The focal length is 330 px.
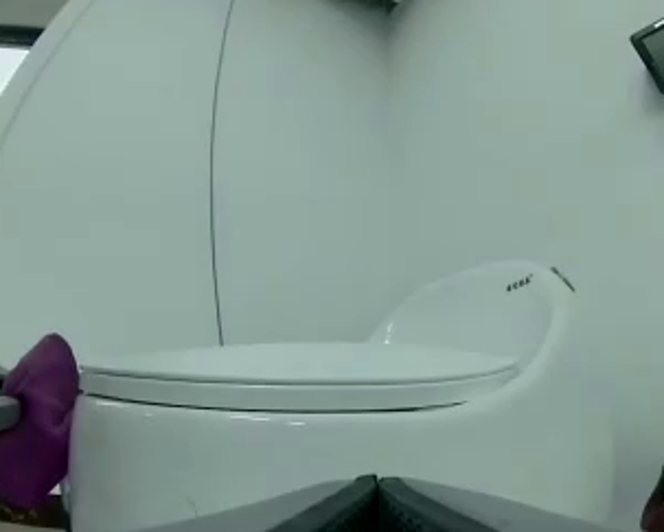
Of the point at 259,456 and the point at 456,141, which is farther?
the point at 456,141

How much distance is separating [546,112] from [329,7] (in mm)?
1565

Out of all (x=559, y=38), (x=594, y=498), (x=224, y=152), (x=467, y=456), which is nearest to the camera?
(x=467, y=456)

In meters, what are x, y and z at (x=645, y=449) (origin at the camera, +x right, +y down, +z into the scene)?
(0.588, 0.334, 0.400)

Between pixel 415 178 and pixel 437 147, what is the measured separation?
0.506 ft

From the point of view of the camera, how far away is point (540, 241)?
29.44 inches

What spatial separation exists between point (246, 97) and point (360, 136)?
0.52m

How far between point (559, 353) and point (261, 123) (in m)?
1.30

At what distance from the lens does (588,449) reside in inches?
10.12

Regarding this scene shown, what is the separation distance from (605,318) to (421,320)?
0.41 meters

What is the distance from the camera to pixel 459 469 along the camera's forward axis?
190 millimetres

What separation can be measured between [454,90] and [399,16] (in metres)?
1.04

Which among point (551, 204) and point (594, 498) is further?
point (551, 204)

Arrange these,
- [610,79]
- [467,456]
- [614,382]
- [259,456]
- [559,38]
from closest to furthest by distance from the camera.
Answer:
1. [259,456]
2. [467,456]
3. [614,382]
4. [610,79]
5. [559,38]

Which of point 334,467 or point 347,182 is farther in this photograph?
point 347,182

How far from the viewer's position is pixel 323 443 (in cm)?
17.4

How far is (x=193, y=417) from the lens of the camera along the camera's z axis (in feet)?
0.57

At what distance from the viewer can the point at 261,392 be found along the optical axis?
0.18 metres

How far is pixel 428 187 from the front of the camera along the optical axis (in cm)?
123.8

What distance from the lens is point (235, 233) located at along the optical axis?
3.608 feet

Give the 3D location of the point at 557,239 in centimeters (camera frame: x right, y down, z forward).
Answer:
(54.5, -7.8, 70.3)

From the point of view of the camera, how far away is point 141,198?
3.308 ft

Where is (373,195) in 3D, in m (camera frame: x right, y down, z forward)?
(0.172, -0.299, 1.398)
